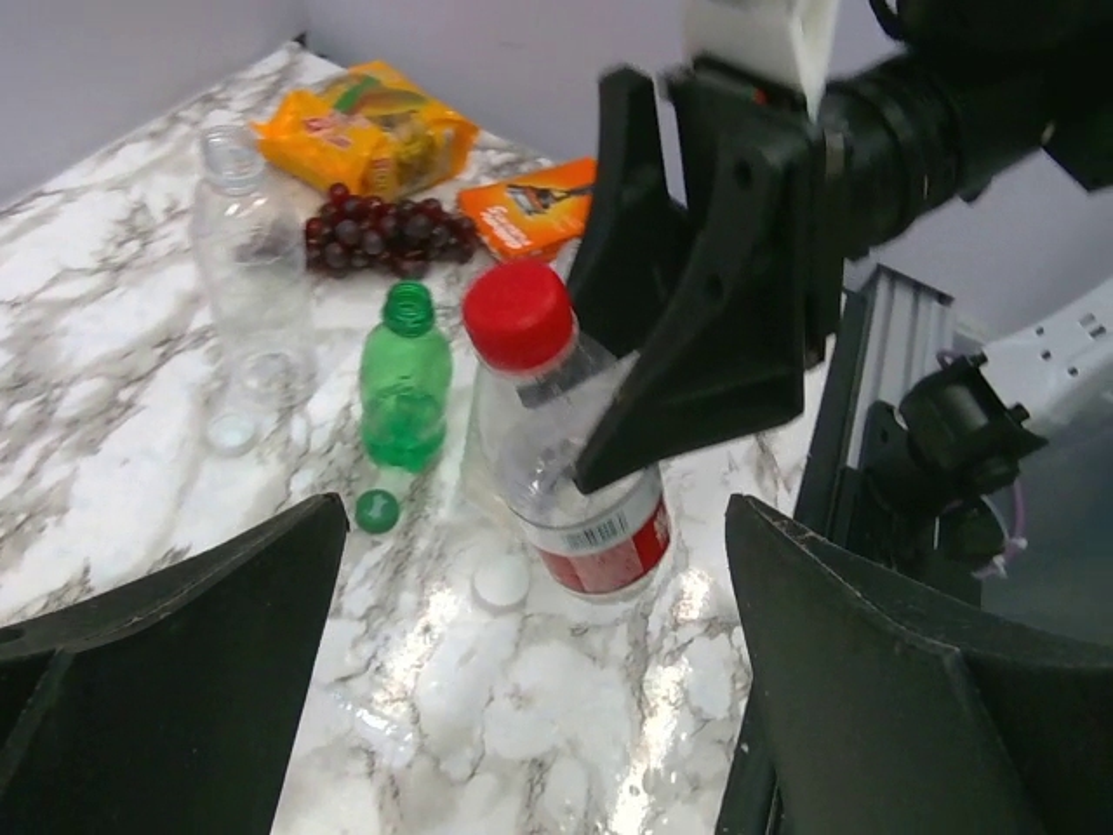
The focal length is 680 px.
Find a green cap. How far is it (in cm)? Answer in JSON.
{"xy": [376, 508], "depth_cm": 46.7}
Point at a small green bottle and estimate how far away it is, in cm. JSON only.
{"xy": [407, 355], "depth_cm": 40.6}
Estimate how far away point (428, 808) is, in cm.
38.3
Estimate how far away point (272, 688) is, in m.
0.114
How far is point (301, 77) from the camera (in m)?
0.762
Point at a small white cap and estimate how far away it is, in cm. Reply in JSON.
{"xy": [499, 581], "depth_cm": 46.3}
